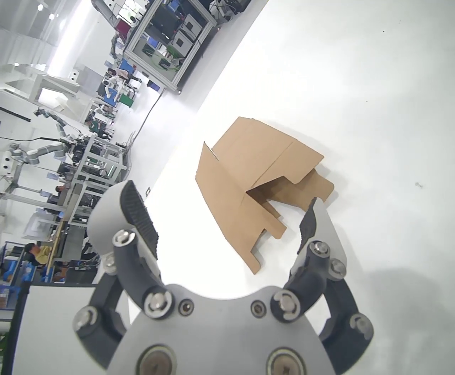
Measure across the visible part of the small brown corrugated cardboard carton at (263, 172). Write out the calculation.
Physical size ≈ 14.8 cm
Endpoints: (216, 222), (295, 139)
Size in the image = sqrt((295 - 216)^2 + (222 - 139)^2) = 115 px
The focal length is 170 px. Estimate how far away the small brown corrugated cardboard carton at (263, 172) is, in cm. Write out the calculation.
Depth = focal length * physical size / size in the image = 170 * 14.8 / 115 = 21.9 cm
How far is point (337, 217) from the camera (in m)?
0.162
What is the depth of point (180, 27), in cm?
235.4
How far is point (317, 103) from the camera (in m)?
0.219
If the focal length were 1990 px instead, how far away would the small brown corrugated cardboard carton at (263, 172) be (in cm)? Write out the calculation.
Depth = focal length * physical size / size in the image = 1990 * 14.8 / 115 = 256.1 cm
